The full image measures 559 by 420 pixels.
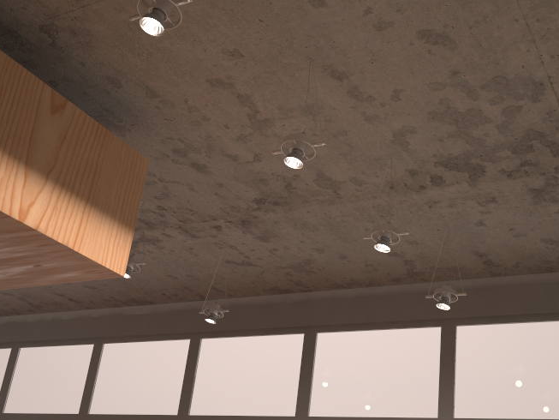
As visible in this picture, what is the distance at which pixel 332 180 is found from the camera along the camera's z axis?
390cm

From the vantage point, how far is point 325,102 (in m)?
3.26

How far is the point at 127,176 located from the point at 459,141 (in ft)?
4.89

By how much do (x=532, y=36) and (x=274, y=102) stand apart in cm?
112

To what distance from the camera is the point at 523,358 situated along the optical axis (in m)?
4.49

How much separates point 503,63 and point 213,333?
354 cm

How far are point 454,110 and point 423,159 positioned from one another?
436mm

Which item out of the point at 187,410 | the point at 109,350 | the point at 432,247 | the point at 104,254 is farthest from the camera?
the point at 109,350

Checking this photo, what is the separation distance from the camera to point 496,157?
11.4 ft

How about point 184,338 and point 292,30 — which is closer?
point 292,30

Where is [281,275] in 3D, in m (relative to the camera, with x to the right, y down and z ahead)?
(0.01, 0.46, 5.27)

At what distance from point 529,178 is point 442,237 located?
32.8 inches

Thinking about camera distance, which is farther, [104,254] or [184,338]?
[184,338]

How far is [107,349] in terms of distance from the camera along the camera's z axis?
20.7 ft

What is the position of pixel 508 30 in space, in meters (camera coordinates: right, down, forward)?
(0.82, -0.64, 2.70)

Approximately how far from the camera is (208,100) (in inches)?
133

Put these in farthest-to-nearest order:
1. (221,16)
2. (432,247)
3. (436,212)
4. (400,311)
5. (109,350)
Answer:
1. (109,350)
2. (400,311)
3. (432,247)
4. (436,212)
5. (221,16)

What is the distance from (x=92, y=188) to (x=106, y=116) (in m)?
0.56

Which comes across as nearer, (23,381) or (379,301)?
(379,301)

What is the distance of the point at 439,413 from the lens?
460cm

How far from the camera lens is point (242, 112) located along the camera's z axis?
342cm

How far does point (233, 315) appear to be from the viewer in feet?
18.8

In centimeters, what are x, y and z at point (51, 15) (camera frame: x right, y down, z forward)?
(-88, -75, 297)
